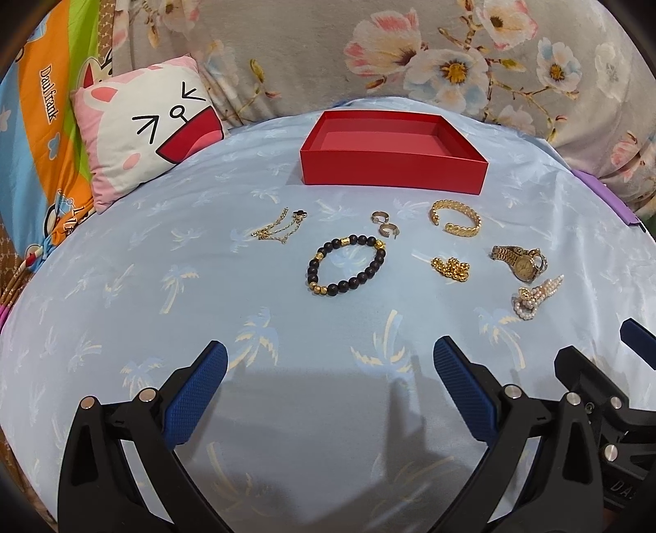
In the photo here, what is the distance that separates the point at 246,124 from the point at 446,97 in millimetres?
532

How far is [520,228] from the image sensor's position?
0.23m

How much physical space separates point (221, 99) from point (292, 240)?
0.60 metres

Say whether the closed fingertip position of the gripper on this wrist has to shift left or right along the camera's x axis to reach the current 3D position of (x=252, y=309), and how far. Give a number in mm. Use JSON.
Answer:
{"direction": "left", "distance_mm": 54}

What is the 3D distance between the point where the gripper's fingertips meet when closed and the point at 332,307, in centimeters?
4.2

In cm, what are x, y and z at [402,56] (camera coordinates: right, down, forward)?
(16.9, -47.7, 40.8)

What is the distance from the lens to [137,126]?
34.3 cm

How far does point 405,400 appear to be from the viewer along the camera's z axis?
121 mm

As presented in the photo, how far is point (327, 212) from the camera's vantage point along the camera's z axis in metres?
0.26

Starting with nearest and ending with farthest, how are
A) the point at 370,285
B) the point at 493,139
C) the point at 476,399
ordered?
the point at 476,399 < the point at 370,285 < the point at 493,139

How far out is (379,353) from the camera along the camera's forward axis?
0.14 m

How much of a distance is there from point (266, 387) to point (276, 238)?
0.461 feet

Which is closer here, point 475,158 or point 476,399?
point 476,399

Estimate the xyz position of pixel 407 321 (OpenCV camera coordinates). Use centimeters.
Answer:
(5.3, 3.7, 16.0)

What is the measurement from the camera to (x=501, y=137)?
1.376 ft

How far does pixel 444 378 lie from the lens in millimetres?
96

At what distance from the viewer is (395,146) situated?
0.41 meters

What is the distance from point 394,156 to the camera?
27.0 centimetres

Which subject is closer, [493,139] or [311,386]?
[311,386]

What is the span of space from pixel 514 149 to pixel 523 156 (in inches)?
1.09

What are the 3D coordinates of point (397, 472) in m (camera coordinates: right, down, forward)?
(0.035, 0.104, 0.091)

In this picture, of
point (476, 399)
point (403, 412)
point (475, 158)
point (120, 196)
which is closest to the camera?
point (476, 399)

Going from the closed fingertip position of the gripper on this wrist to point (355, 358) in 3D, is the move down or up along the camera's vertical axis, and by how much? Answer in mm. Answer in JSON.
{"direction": "down", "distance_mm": 21}

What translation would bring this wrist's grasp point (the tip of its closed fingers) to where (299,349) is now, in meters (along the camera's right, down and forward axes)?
(-0.018, 0.017, 0.019)

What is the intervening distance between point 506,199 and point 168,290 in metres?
0.42

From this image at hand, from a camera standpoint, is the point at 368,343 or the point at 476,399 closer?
the point at 476,399

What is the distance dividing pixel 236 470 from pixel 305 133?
552 mm
